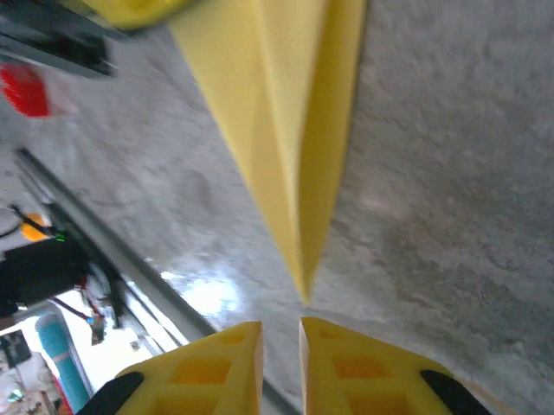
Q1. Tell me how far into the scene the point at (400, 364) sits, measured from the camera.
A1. It's about 6.5 centimeters away.

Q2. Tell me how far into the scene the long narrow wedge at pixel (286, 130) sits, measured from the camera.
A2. It's about 10.6 centimeters away.

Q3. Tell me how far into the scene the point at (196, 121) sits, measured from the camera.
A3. It's about 14.5 centimeters away.

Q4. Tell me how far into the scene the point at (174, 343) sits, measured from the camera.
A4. It's about 24.2 centimeters away.

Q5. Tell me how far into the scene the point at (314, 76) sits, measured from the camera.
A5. It's about 9.2 centimeters away.

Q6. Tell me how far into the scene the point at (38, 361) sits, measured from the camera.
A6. It's about 109.2 centimeters away.

